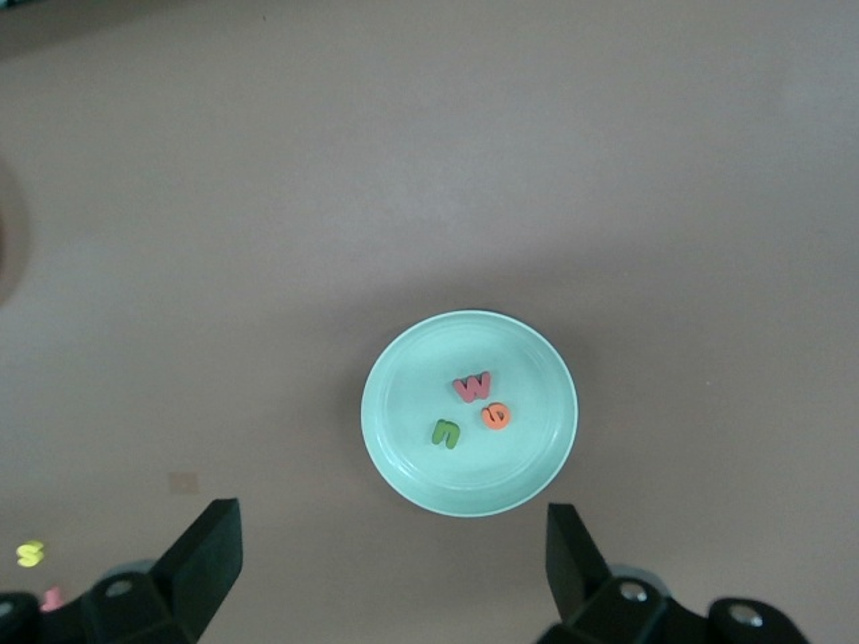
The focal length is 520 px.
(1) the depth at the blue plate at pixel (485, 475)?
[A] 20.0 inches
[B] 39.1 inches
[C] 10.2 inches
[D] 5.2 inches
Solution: [A]
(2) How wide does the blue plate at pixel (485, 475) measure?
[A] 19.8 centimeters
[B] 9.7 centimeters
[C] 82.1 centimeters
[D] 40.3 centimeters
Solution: [A]
